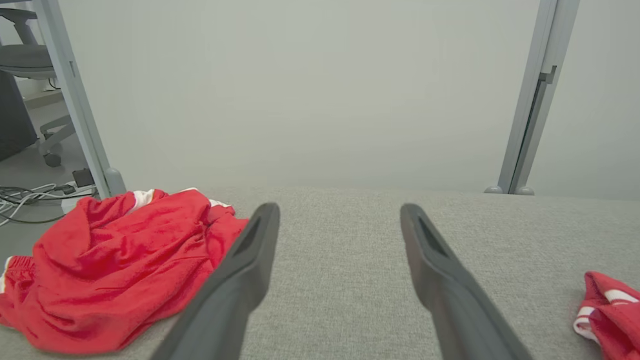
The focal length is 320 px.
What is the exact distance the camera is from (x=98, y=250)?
27.2cm

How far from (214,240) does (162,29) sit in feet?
1.927

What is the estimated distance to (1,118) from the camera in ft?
5.307

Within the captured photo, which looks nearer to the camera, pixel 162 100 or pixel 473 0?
pixel 473 0

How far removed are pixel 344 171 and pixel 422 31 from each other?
337mm

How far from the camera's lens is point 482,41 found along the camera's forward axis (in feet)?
1.887

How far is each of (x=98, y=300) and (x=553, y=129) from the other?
780 millimetres

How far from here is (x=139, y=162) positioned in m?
0.863

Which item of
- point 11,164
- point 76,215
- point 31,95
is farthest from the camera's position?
point 31,95

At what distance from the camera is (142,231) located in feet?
0.961

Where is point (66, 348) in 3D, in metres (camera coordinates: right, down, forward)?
(-0.177, 0.117, 0.223)

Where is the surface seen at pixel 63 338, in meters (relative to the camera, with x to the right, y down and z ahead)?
(-0.180, 0.111, 0.225)

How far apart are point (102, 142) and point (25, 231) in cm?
64.0

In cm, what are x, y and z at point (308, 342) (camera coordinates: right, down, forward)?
(-0.8, 11.5, 21.8)

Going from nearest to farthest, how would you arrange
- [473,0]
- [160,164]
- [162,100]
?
[473,0] → [162,100] → [160,164]

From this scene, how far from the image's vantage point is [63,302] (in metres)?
0.238

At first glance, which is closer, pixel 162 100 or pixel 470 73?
pixel 470 73

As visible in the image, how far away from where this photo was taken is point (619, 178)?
2.050 ft

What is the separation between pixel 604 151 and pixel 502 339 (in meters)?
0.802

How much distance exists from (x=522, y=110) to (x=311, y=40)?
453 millimetres

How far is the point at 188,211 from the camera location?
1.059 ft

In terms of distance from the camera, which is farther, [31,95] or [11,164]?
[31,95]

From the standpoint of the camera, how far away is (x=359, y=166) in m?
0.740
